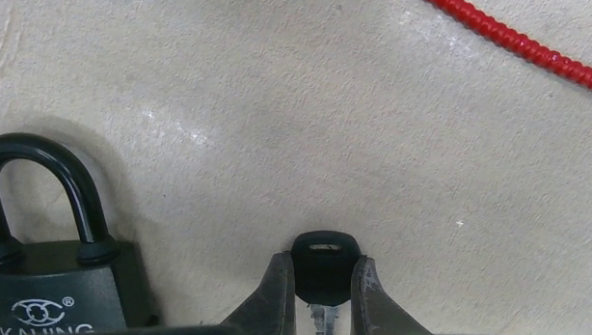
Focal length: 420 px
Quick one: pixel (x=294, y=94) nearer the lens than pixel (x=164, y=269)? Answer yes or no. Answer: yes
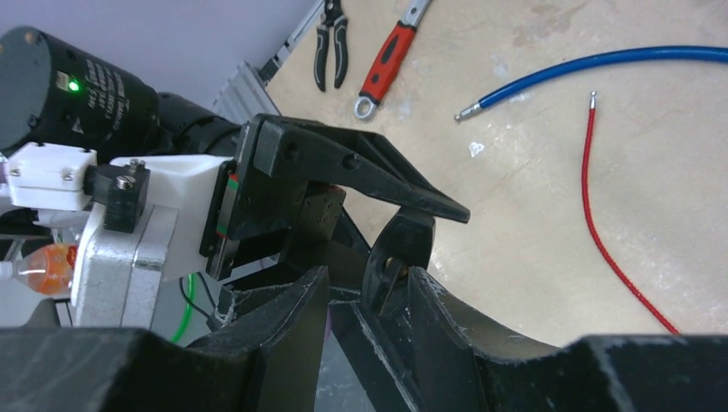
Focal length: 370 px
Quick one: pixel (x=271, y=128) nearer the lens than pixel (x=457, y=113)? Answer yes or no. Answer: yes
